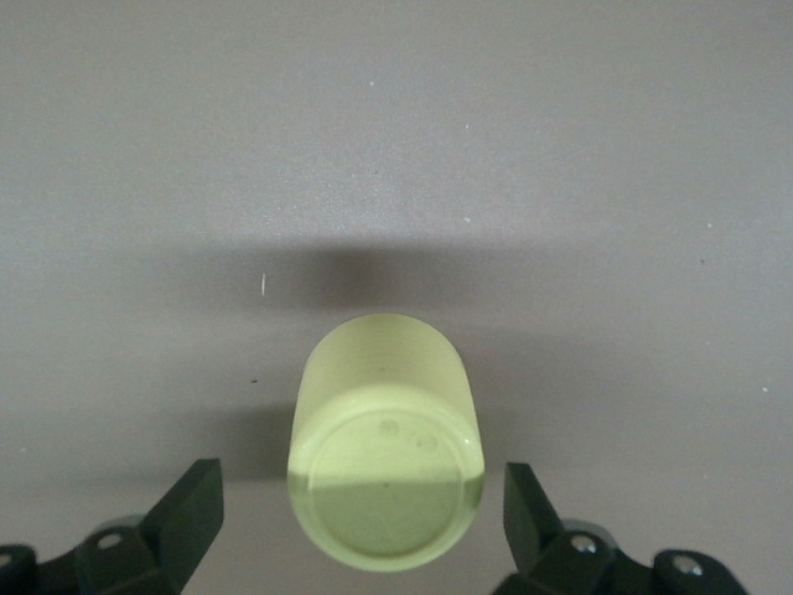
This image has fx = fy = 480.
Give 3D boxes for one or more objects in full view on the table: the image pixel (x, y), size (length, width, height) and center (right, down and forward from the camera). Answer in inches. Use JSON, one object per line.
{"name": "light green plastic cup", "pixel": [385, 458], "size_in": [2.5, 2.2, 3.3], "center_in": [-0.2, 1.7, 6.8]}

